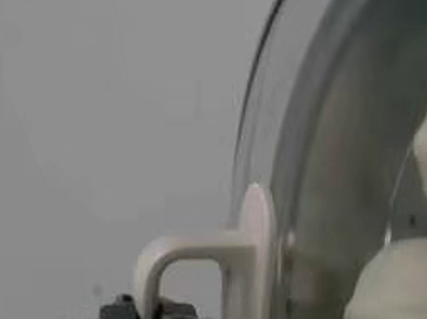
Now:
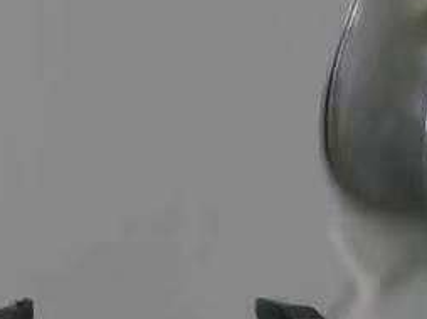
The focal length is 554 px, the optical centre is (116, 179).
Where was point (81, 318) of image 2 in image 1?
out of view
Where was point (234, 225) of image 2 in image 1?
out of view
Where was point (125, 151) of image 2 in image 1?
out of view
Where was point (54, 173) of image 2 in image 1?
out of view
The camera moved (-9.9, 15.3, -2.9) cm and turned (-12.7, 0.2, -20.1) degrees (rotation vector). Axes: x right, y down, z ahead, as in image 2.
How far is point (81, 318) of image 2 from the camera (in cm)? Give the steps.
In image 1: out of view, so can't triangulate
Depth by eye ~ 47.8 cm
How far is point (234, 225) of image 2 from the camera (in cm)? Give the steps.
In image 1: out of view, so can't triangulate
Depth by eye ~ 47.1 cm
